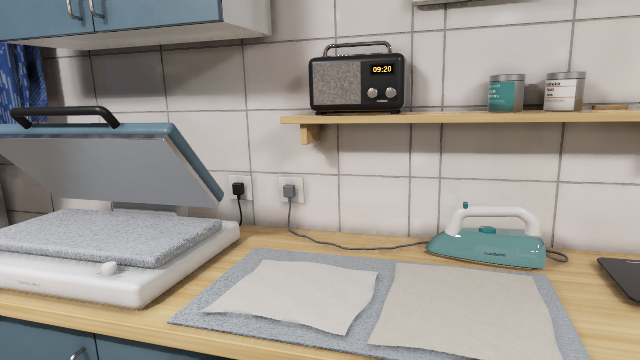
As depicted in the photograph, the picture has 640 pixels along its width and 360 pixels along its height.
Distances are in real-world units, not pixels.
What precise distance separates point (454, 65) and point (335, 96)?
32.8 centimetres

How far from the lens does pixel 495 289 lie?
85.9cm

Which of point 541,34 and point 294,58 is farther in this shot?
point 294,58

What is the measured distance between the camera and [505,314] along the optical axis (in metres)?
0.764

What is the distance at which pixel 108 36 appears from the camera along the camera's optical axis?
44.00 inches

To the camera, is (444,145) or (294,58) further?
(294,58)

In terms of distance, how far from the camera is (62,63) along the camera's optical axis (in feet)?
4.802

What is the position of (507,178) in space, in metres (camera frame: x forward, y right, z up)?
(1.099, 0.509, 0.004)

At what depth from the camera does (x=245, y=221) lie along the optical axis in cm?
137.6

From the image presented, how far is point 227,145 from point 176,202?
277 millimetres

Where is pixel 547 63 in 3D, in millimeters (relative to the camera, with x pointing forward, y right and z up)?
(1014, 570, 292)

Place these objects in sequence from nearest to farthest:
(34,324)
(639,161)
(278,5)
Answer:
1. (34,324)
2. (639,161)
3. (278,5)

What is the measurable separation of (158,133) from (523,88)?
2.844ft

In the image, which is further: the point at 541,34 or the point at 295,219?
the point at 295,219

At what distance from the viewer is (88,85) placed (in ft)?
4.757

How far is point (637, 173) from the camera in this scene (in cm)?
100.7

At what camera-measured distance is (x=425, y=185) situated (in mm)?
1169

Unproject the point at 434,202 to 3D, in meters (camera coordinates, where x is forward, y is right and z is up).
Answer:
(1.172, 0.332, -0.065)

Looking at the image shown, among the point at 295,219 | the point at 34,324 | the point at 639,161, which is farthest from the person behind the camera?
the point at 295,219

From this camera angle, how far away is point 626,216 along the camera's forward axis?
3.393 feet

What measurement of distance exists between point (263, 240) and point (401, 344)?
0.627 m

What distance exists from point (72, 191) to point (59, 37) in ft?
1.458

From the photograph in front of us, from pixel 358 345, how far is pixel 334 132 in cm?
67.6
